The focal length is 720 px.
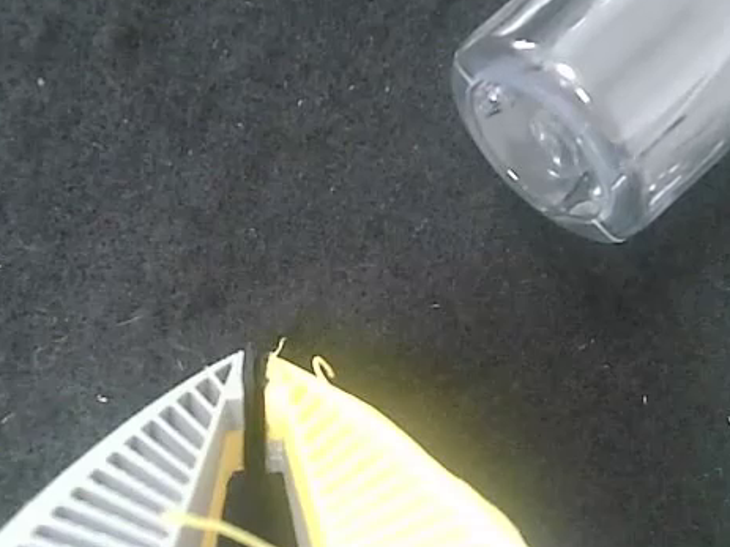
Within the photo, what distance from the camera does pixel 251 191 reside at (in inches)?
5.36

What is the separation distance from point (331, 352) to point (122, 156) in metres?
0.05

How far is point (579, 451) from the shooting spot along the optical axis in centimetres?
14.1

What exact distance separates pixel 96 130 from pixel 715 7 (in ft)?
0.35

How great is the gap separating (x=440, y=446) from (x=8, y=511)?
81 millimetres

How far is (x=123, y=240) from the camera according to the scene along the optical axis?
0.13 meters

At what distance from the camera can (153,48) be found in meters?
0.14

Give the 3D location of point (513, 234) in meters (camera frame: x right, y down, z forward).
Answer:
(0.029, -0.008, 0.142)

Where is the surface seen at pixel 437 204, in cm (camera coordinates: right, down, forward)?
(1.4, -1.4, 14.1)

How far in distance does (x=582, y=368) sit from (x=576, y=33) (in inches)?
2.55

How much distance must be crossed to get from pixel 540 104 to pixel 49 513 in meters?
0.09

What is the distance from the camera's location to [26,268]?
131 millimetres

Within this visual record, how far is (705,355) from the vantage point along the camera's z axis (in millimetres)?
145

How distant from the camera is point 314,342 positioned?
0.447ft

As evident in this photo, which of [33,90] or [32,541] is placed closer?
[32,541]

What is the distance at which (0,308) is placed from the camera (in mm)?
130

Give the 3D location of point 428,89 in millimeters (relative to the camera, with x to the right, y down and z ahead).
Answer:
(12, -36, 141)

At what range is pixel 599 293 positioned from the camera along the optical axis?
0.14 metres

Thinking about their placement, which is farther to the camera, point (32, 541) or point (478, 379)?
point (478, 379)

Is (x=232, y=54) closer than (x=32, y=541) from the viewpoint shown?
No
